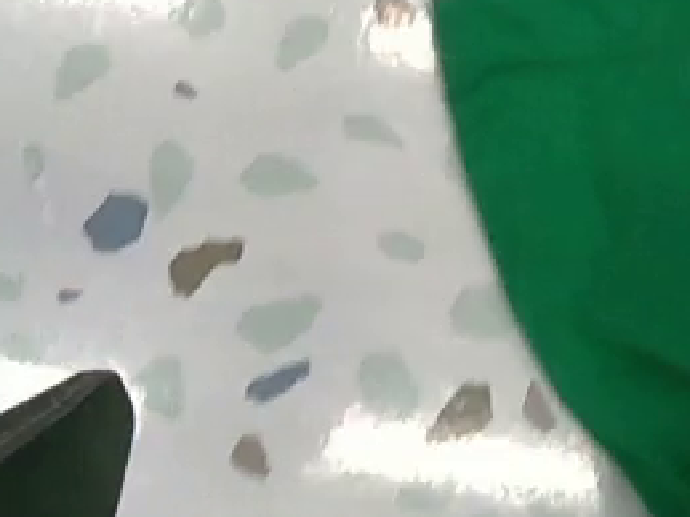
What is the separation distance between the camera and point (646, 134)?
24.1 centimetres

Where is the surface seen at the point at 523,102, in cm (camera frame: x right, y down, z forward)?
(4.3, -3.7, 24.5)

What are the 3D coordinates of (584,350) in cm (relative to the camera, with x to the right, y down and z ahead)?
(5.9, 2.2, 24.9)

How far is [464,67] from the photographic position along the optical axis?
24.5 centimetres

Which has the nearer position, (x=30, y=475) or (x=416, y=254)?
(x=30, y=475)

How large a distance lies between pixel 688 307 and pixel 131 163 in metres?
0.134

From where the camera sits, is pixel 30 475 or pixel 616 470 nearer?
pixel 30 475

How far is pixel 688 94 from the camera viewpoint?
0.236 meters

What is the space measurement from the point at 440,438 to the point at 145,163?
0.320 feet

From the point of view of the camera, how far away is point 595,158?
0.246 meters

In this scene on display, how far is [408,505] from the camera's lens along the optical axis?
26.2cm

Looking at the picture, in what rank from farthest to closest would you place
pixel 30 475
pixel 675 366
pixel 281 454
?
pixel 281 454, pixel 675 366, pixel 30 475

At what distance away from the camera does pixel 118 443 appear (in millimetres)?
150

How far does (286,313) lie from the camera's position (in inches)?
10.04

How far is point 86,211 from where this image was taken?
0.823 feet

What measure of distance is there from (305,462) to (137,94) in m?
0.097

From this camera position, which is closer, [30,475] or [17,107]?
[30,475]

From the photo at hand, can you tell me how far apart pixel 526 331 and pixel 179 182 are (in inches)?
3.56

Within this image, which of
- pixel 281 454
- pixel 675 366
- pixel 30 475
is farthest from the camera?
pixel 281 454

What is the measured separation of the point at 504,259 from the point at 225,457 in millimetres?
83

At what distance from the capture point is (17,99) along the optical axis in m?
0.247

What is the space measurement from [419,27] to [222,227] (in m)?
0.067

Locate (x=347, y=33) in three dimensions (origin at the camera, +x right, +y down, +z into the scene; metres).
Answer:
(0.001, -0.053, 0.246)
